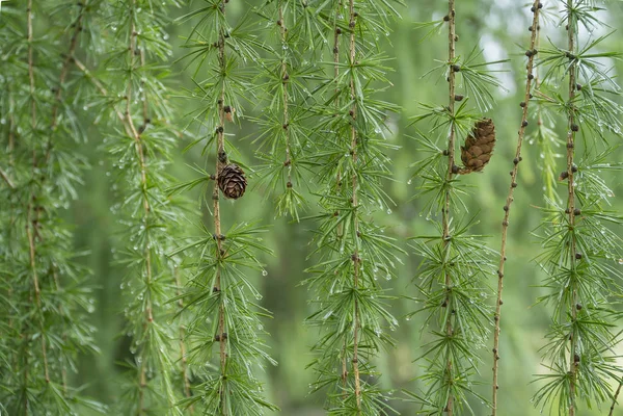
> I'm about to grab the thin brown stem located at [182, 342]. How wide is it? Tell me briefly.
I'd estimate 0.3 cm.
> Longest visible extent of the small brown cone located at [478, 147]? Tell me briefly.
My estimate is 3.4 cm.
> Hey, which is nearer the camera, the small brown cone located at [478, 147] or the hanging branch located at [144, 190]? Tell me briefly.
It looks like the small brown cone is nearer.
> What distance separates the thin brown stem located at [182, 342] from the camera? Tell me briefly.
That's 70.5 cm.
